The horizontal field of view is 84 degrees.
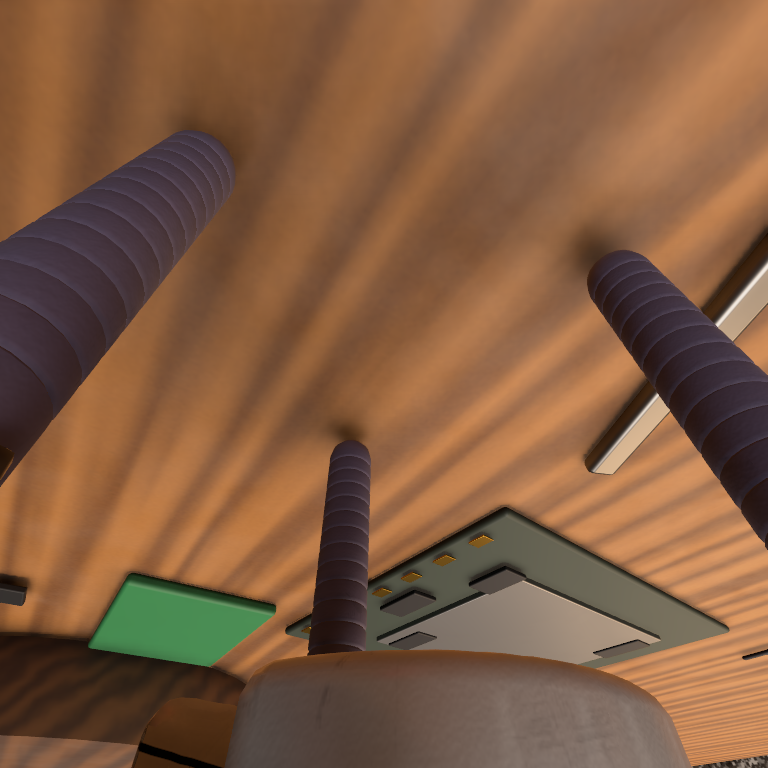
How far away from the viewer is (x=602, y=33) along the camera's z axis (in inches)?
3.76

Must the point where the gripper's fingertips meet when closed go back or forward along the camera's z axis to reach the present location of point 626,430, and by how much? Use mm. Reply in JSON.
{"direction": "forward", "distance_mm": 34}

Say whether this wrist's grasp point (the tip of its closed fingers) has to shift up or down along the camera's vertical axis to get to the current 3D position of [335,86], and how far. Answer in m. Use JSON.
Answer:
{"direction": "up", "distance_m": 0.049}

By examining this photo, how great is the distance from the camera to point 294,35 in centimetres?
9.5

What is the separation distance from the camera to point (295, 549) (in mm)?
251

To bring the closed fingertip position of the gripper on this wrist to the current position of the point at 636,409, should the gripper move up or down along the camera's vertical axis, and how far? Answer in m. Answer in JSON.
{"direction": "down", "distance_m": 0.032}

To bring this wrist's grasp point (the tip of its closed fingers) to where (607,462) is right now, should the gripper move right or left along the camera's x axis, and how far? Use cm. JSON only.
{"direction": "right", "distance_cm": 9.5}

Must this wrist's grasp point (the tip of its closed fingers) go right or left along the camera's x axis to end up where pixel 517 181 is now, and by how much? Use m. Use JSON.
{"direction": "right", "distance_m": 0.033}

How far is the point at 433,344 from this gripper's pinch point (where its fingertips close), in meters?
0.021

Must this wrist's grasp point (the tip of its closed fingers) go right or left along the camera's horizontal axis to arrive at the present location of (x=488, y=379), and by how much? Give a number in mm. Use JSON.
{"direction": "right", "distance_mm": 37}

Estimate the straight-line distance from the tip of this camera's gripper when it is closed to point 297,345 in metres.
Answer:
0.037

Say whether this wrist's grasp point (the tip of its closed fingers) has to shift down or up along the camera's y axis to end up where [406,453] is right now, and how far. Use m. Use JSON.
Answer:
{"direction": "down", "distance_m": 0.054}

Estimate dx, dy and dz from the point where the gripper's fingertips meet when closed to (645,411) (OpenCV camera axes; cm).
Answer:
(9.9, 3.3, 2.7)

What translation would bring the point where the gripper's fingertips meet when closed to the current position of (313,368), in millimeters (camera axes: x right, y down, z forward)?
(-29, 16, 20)

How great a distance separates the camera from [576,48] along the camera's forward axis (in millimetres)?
97

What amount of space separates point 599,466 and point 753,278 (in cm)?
9.3

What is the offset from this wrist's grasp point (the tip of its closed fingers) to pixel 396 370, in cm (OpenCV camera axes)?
(0.2, 1.7, 2.1)

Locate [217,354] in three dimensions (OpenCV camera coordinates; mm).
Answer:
(-60, -11, 154)
